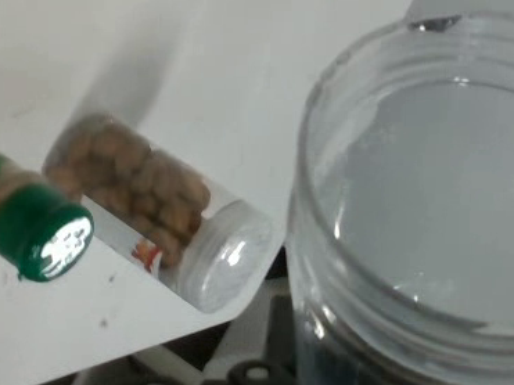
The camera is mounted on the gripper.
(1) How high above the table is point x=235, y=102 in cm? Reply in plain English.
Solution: It's 0.0 cm up.
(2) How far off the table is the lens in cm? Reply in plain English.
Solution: The camera is at 28.2 cm.
